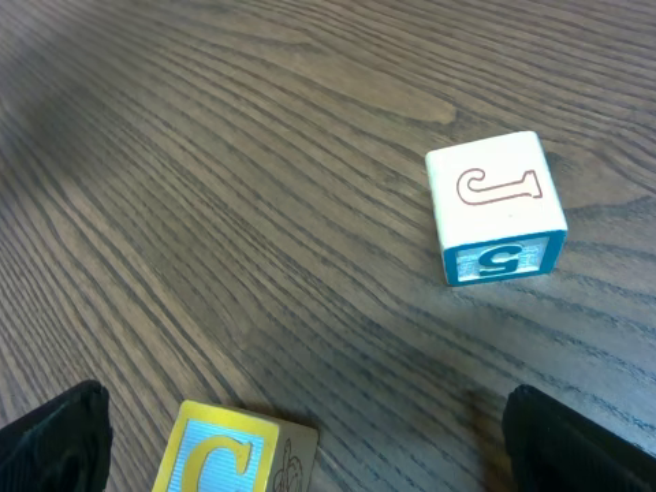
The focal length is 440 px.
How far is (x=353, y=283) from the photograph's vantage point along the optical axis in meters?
0.151

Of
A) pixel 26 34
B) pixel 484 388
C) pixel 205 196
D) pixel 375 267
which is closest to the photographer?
pixel 484 388

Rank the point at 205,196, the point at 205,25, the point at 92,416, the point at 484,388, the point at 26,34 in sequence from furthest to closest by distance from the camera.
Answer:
the point at 26,34
the point at 205,25
the point at 205,196
the point at 484,388
the point at 92,416

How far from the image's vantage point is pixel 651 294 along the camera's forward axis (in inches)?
4.86

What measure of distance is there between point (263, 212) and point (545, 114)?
0.109m

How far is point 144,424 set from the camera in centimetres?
15.1

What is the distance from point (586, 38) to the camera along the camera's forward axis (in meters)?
0.165

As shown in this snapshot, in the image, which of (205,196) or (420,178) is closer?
(420,178)

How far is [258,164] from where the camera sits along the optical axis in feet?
0.611

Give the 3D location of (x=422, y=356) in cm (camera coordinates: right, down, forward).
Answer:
(2.9, 3.3, 13.4)

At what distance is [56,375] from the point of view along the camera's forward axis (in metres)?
0.171

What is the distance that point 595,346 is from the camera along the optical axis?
0.122 metres

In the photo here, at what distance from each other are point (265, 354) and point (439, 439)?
6.0cm

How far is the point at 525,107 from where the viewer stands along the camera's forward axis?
16.0cm

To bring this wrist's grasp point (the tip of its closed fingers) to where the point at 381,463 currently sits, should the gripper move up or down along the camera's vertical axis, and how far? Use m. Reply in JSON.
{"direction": "down", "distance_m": 0.027}

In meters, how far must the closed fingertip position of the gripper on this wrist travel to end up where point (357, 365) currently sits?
0.046

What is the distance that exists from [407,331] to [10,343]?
168mm

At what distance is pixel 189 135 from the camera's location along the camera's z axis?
207mm

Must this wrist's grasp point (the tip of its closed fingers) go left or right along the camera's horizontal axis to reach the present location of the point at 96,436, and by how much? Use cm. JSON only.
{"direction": "left", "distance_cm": 4.3}

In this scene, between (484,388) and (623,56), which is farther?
(623,56)

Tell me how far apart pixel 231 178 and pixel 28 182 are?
0.413 feet

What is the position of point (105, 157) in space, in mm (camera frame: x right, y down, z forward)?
(-111, -44, 219)

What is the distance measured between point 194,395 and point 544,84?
167 millimetres

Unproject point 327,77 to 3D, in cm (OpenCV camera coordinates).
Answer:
(0.0, -7.5, 19.7)

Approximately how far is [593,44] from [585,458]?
154mm

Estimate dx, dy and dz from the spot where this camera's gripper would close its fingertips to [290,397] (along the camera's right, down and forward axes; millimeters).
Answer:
(-9, 13, 46)
